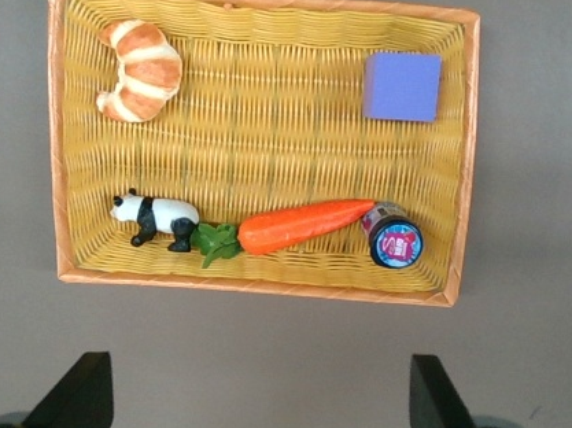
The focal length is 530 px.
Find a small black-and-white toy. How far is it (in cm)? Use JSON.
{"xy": [169, 216], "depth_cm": 54.2}
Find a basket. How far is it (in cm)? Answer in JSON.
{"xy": [264, 132], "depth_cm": 56.1}
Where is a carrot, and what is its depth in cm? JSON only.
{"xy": [266, 232], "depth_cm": 54.3}
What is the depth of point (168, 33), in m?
0.544
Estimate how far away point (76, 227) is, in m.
0.533
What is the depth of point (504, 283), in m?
0.590
